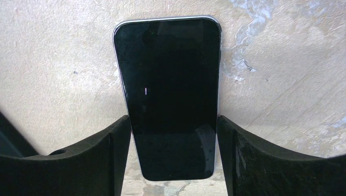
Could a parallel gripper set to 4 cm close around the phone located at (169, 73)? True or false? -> False.
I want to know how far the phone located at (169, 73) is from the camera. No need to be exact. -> Approximately 5 in.
